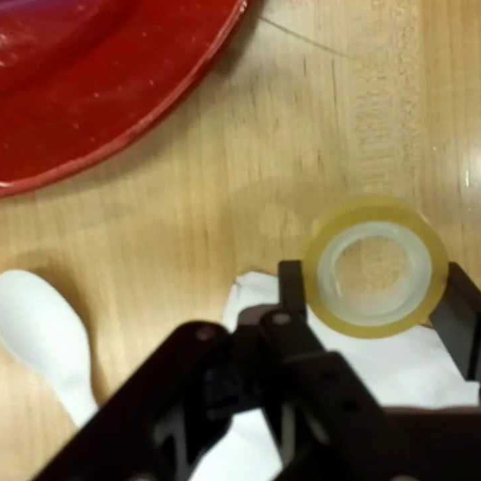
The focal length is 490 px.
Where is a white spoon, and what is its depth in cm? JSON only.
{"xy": [39, 328], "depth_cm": 20.3}
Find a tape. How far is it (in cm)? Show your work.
Pixel: (365, 218)
Endpoints: (302, 266), (447, 266)
Span in the image = 447 - 302 = 145 px
Physical span: about 4.7 cm
Distance = focal length * physical span / span in the image = 490 * 4.7 / 145 = 15.9 cm
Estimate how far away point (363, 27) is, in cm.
19.2
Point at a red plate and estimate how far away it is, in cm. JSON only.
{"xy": [12, 87], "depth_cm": 17.8}
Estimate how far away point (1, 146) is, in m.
0.175
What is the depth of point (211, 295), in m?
0.210
